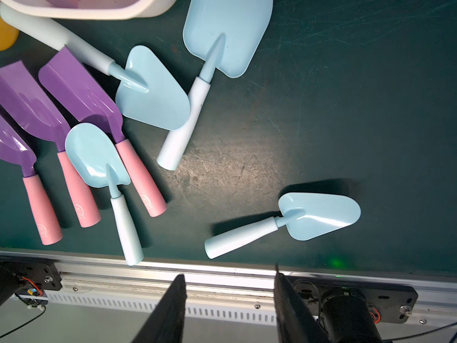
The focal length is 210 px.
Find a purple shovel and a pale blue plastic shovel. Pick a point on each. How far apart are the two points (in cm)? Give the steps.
Purple shovel: at (11, 83), depth ≈ 23.0 cm
Pale blue plastic shovel: at (90, 149), depth ≈ 26.1 cm
Offset across the image ≈ 9.5 cm
Depth offset = 26.1 - 23.0 = 3.1 cm
Straight-line distance = √(offset across the image² + depth offset²) = √(9.5² + 3.1²) = 10.0 cm
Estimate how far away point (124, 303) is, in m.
0.403
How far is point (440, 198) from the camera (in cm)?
24.5
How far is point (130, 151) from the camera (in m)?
0.255
